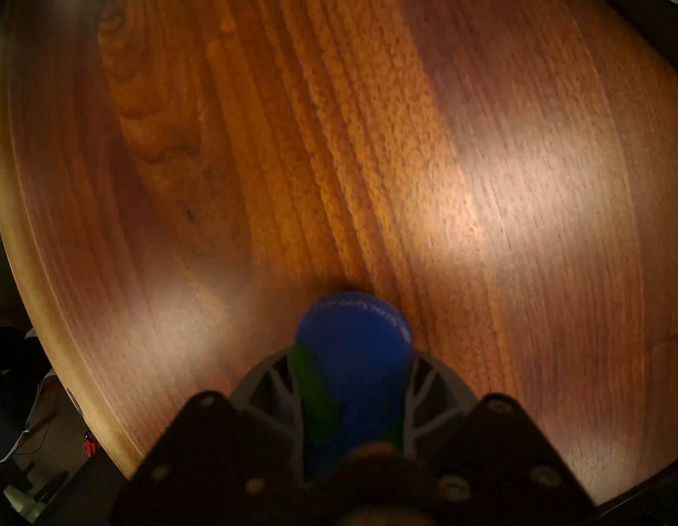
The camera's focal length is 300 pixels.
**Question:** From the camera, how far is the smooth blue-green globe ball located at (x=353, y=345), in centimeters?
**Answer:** about 9.3 cm

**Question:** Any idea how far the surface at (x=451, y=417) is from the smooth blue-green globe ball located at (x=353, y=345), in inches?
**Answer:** about 1.4 in

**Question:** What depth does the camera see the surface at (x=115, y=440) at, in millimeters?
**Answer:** about 171 mm

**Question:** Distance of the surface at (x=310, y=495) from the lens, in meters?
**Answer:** about 0.050 m

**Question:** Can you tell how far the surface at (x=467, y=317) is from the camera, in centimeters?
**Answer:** about 12.0 cm

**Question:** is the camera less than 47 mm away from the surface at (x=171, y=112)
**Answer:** nope

